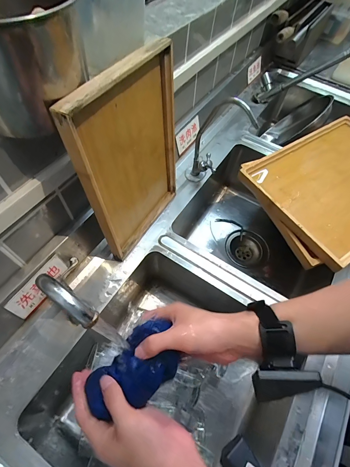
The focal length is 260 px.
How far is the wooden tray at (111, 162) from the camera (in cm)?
39.1
